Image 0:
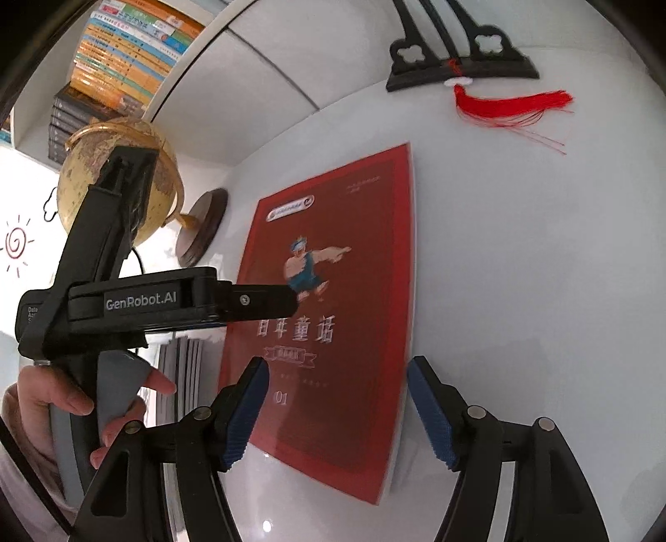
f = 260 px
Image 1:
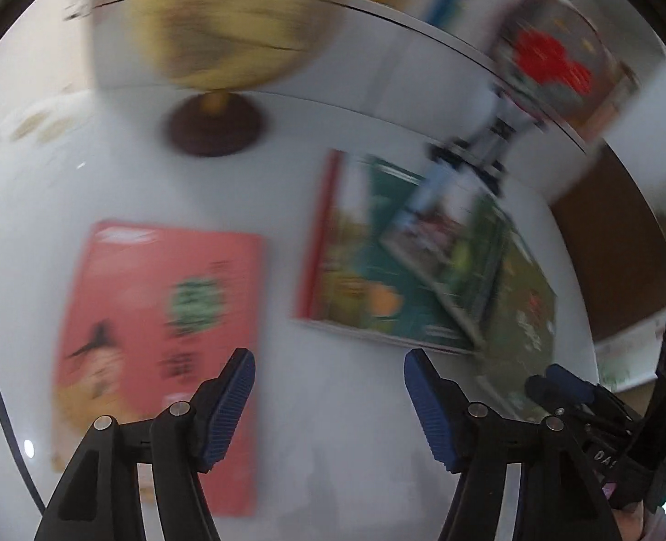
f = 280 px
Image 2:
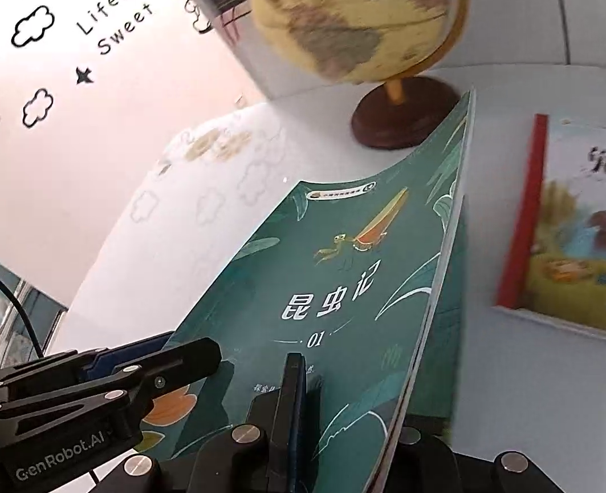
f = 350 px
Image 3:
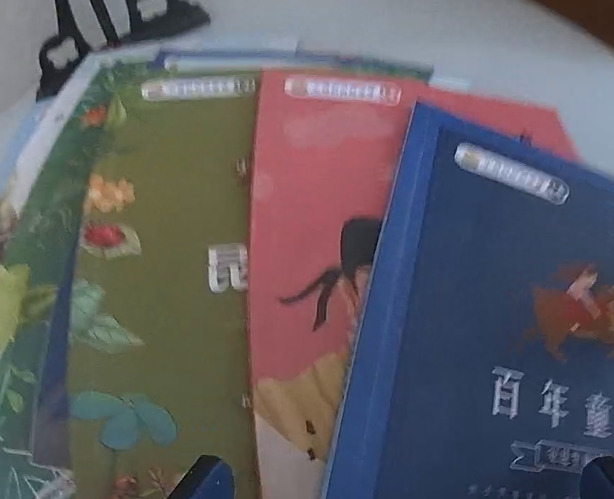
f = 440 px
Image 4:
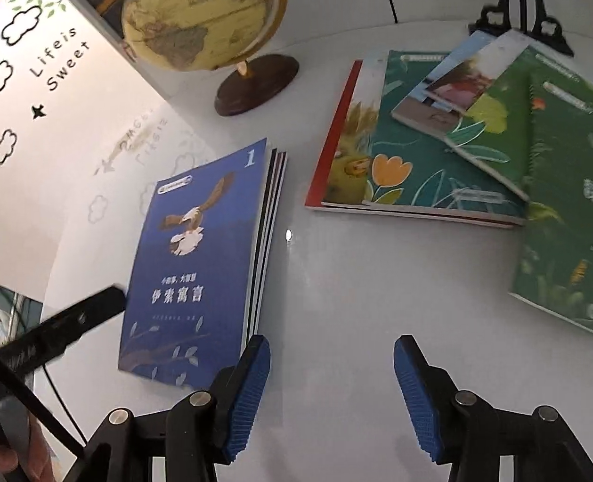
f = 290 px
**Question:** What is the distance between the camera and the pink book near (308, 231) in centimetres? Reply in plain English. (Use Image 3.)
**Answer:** That's 16.8cm.

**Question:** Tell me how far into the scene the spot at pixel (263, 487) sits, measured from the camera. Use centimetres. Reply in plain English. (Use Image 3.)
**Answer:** Depth: 12.2cm.

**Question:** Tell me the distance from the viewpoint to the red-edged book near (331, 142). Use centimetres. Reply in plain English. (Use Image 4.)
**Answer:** Its depth is about 25.8cm.

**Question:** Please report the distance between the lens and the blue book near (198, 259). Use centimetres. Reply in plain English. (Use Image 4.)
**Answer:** Somewhere near 24.6cm.

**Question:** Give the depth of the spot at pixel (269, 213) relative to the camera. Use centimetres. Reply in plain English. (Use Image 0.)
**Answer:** 22.6cm, roughly.

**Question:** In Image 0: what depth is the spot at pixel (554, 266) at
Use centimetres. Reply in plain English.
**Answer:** The depth is 8.8cm.

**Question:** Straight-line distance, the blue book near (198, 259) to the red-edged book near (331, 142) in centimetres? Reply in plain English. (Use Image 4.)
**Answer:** It comes to 16.0cm.

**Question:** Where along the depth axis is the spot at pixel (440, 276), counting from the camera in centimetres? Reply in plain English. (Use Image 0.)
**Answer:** That's 12.3cm.

